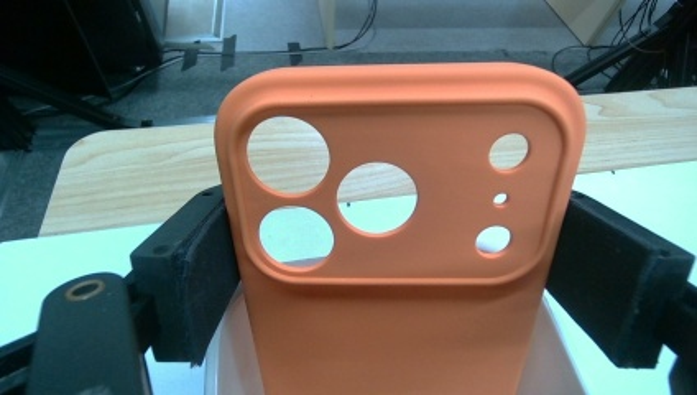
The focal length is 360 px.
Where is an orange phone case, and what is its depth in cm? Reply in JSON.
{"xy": [403, 316], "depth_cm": 8.3}
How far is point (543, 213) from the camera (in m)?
0.071
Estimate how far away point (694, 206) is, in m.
0.252
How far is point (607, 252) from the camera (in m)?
0.066
